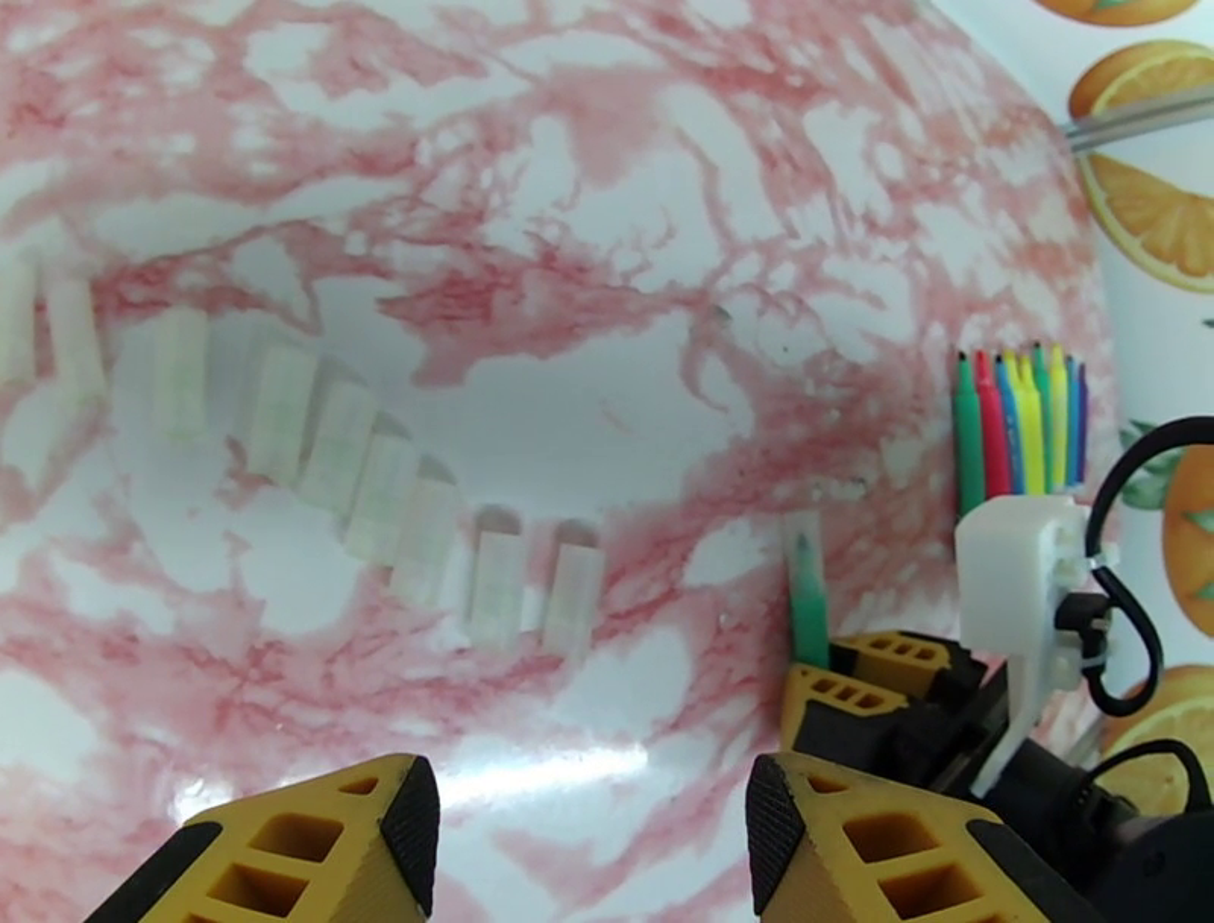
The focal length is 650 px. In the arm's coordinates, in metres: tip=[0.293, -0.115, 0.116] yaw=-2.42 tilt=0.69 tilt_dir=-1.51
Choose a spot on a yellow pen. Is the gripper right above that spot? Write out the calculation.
Yellow pen: at (1031, 424)
Where the gripper would land: (434, 644)
Offset right in the image ≈ 0.379 m
Offset up in the image ≈ 0.094 m
Image right, in the arm's axes = (cos(yaw), sin(yaw)) = (cos(-2.42), sin(-2.42)) = (-0.751, -0.661)
Image up, in the arm's axes = (-sin(yaw), cos(yaw)) = (0.661, -0.751)
Move = offset right × image right + offset up × image up = 0.379 × (-0.751, -0.661) + 0.094 × (0.661, -0.751) = (-0.222, -0.321) m
New position = tip + move = (0.293, -0.115) + (-0.222, -0.321) = (0.071, -0.436) m
Distance to move = √((-0.222)² + (-0.321)²) = 0.390 m
Lined up (within 0.02 m)? 0.390 ≥ 0.02, so no
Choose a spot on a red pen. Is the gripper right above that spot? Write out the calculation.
Red pen: at (996, 459)
Where the gripper would land: (434, 644)
Offset right in the image ≈ 0.325 m
Offset up in the image ≈ 0.068 m
Image right, in the arm's axes = (cos(yaw), sin(yaw)) = (cos(-2.42), sin(-2.42)) = (-0.751, -0.661)
Image up, in the arm's axes = (-sin(yaw), cos(yaw)) = (0.661, -0.751)
Move = offset right × image right + offset up × image up = 0.325 × (-0.751, -0.661) + 0.068 × (0.661, -0.751) = (-0.199, -0.266) m
New position = tip + move = (0.293, -0.115) + (-0.199, -0.266) = (0.094, -0.381) m
Distance to move = √((-0.199)² + (-0.266)²) = 0.332 m
Lined up (within 0.02 m)? 0.332 ≥ 0.02, so no
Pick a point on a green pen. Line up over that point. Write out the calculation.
Green pen: at (967, 415)
Where the gripper would land: (434, 644)
Offset right in the image ≈ 0.289 m
Offset up in the image ≈ 0.092 m
Image right, in the arm's axes = (cos(yaw), sin(yaw)) = (cos(-2.42), sin(-2.42)) = (-0.751, -0.661)
Image up, in the arm's axes = (-sin(yaw), cos(yaw)) = (0.661, -0.751)
Move = offset right × image right + offset up × image up = 0.289 × (-0.751, -0.661) + 0.092 × (0.661, -0.751) = (-0.156, -0.260) m
New position = tip + move = (0.293, -0.115) + (-0.156, -0.260) = (0.137, -0.375) m
Distance to move = √((-0.156)² + (-0.260)²) = 0.303 m
Lined up before the move (within 0.02 m)? 0.303 ≥ 0.02, so no
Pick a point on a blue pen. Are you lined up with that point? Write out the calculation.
Blue pen: at (1000, 369)
Where the gripper would land: (434, 644)
Offset right in the image ≈ 0.343 m
Offset up in the image ≈ 0.126 m
Image right, in the arm's axes = (cos(yaw), sin(yaw)) = (cos(-2.42), sin(-2.42)) = (-0.751, -0.661)
Image up, in the arm's axes = (-sin(yaw), cos(yaw)) = (0.661, -0.751)
Move = offset right × image right + offset up × image up = 0.343 × (-0.751, -0.661) + 0.126 × (0.661, -0.751) = (-0.174, -0.321) m
New position = tip + move = (0.293, -0.115) + (-0.174, -0.321) = (0.119, -0.436) m
Distance to move = √((-0.174)² + (-0.321)²) = 0.365 m
Lined up (within 0.02 m)? 0.365 ≥ 0.02, so no
